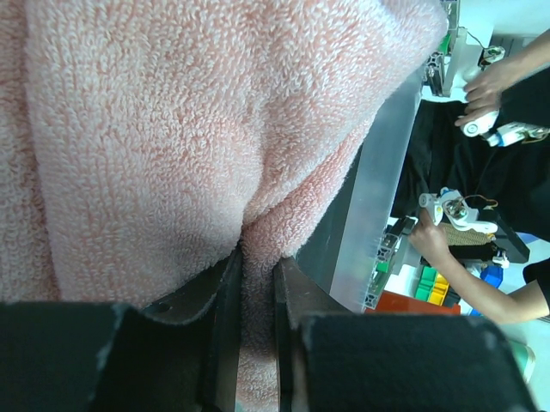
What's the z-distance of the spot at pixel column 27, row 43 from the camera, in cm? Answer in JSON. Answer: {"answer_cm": 7.1}
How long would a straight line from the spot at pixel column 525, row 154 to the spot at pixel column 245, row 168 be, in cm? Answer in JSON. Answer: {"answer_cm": 108.4}
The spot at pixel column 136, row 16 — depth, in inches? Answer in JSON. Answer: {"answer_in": 2.9}
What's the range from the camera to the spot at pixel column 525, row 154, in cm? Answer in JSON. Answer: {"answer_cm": 91.9}
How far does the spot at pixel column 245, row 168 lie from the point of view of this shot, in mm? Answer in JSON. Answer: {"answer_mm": 107}
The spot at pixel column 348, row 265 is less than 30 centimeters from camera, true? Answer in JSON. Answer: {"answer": false}
